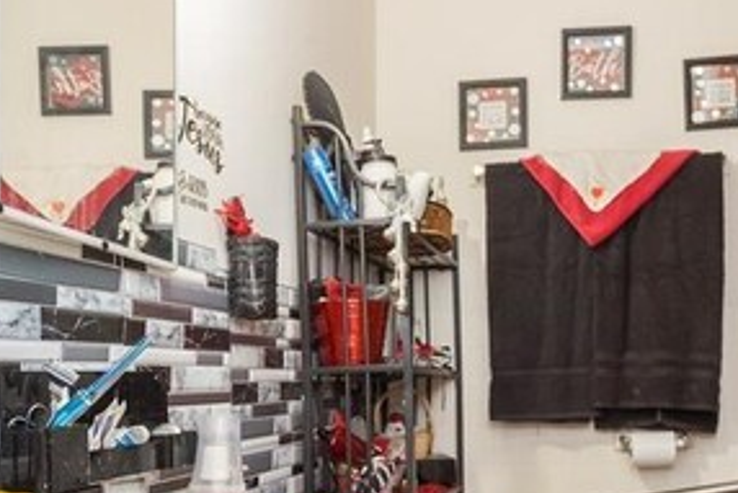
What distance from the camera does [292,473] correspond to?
1.87 metres

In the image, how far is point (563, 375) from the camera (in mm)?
2524

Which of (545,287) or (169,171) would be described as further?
(545,287)

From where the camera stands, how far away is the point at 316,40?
215 cm

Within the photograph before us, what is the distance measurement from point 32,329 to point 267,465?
0.76 meters

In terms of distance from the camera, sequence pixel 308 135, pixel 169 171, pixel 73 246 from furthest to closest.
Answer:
1. pixel 308 135
2. pixel 169 171
3. pixel 73 246

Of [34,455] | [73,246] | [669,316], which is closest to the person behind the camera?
[34,455]

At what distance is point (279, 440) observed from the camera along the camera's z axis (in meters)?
1.81

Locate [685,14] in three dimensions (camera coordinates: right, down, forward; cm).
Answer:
(80, -58, 265)

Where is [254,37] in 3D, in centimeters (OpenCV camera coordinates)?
(-20, -37, 180)

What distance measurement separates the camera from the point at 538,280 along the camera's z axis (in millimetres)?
2563

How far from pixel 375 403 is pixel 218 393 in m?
0.72

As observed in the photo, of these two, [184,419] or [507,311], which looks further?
[507,311]

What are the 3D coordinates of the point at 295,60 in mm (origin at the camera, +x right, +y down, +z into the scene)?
(-147, -362, 2011)

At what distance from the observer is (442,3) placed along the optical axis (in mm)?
2759

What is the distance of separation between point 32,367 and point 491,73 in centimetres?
190

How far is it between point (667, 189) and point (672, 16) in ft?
1.52

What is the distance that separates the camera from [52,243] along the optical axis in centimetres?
111

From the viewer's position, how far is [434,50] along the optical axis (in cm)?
274

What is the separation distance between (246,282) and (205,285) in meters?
0.10

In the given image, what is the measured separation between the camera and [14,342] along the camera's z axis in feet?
3.35

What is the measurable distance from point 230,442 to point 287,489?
1.54 feet

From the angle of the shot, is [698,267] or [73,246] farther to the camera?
[698,267]
